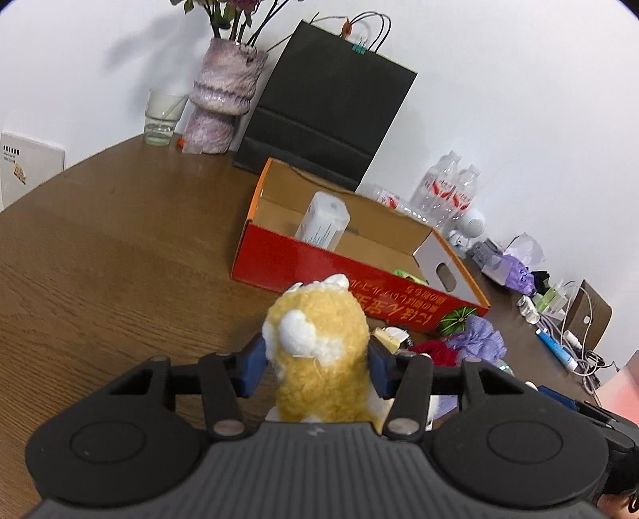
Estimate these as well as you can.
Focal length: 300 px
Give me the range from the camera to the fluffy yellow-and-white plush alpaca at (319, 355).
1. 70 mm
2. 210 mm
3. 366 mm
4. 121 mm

4

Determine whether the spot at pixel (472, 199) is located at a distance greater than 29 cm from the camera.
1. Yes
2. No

1

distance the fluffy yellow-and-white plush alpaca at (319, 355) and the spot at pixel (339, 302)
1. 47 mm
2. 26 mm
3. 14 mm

2

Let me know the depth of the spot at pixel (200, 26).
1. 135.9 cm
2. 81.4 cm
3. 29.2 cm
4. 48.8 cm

4

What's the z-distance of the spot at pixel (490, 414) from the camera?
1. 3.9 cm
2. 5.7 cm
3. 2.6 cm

2

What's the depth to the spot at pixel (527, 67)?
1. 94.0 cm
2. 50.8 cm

2

